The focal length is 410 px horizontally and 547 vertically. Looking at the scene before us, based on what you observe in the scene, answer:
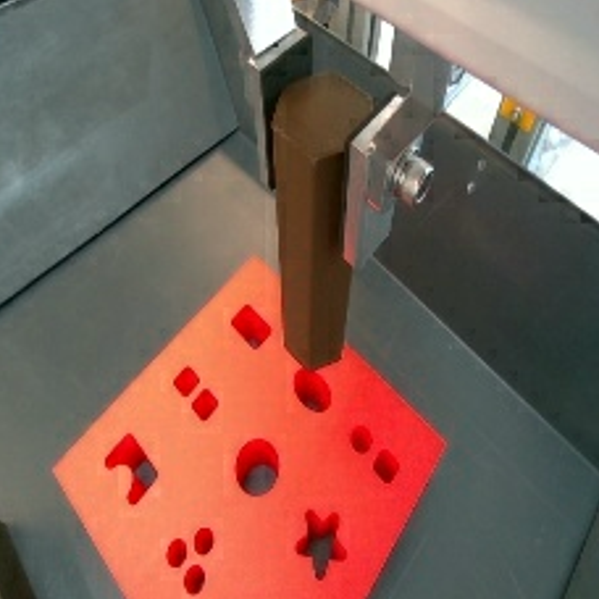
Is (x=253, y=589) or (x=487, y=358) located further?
(x=487, y=358)

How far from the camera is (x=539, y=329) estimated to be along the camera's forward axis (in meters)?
0.366

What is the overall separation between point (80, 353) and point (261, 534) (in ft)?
0.819

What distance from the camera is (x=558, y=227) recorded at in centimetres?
31.1

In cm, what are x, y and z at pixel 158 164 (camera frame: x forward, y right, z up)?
(53.0, -18.3, 13.3)

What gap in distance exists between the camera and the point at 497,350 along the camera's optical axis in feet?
1.353

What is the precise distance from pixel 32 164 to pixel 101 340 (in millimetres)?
171

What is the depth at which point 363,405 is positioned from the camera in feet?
1.171

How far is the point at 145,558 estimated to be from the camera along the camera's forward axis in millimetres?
301

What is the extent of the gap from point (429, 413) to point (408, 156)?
333mm

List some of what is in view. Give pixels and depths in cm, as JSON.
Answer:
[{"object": "peg", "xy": [313, 240], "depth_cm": 13.6}]

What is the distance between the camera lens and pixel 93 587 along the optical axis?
33.6cm

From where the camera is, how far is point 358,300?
1.524ft

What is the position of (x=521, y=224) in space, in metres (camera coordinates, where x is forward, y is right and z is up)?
(0.333, 0.182, 0.046)

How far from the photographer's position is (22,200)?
45.0cm

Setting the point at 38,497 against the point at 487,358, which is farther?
the point at 487,358

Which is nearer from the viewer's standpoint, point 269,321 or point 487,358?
point 269,321

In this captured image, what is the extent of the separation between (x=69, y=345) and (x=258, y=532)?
0.262m
